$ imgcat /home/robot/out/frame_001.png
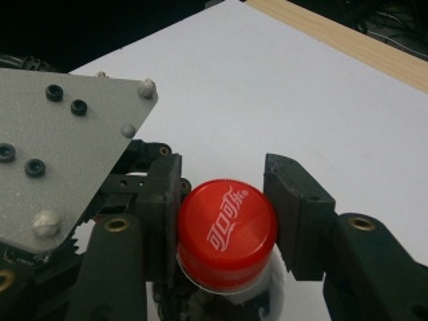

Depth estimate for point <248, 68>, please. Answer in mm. 422 millimetres
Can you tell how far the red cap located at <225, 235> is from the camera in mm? 97 millimetres
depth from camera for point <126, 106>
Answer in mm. 72 millimetres
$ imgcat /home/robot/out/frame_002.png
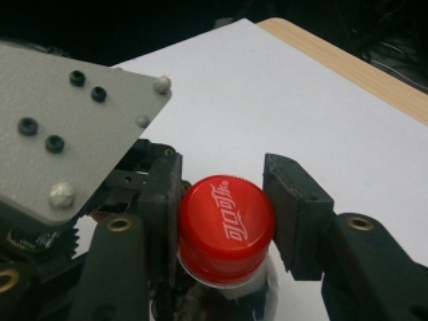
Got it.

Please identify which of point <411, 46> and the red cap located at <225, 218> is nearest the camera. the red cap located at <225, 218>
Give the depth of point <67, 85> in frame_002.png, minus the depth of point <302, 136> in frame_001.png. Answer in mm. -280 millimetres
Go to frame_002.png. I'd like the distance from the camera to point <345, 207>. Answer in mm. 314 millimetres
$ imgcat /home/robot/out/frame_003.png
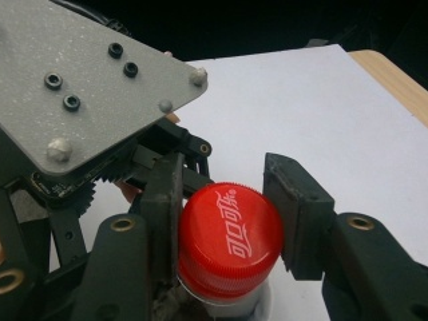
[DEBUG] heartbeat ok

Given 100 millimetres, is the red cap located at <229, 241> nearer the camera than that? yep
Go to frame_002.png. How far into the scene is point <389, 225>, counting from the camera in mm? 303 millimetres
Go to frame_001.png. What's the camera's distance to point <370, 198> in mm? 296 millimetres
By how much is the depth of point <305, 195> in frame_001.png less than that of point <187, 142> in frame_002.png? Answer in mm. 273 millimetres
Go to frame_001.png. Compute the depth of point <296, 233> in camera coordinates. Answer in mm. 92 millimetres
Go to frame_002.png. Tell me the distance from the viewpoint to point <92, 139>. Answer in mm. 65 millimetres
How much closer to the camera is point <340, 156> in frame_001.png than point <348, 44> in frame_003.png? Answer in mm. 1112 millimetres
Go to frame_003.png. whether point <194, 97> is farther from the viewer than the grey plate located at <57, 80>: yep
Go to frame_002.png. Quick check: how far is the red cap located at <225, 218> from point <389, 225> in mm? 272 millimetres
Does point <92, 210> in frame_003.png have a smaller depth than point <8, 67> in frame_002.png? nope
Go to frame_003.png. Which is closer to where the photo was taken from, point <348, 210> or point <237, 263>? point <237, 263>
